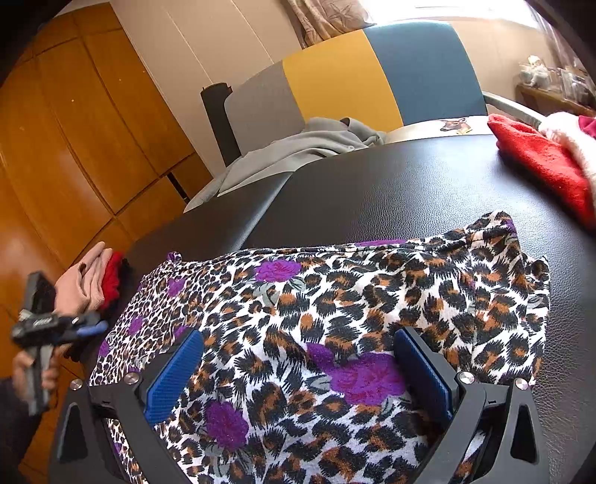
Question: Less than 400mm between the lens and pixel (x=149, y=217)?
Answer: No.

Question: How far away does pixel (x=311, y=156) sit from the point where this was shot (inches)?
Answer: I'd estimate 28.7in.

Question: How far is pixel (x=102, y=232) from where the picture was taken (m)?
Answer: That's 0.801m.

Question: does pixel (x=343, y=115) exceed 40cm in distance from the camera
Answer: Yes.

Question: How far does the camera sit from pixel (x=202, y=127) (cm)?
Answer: It's roughly 118.2cm from the lens.

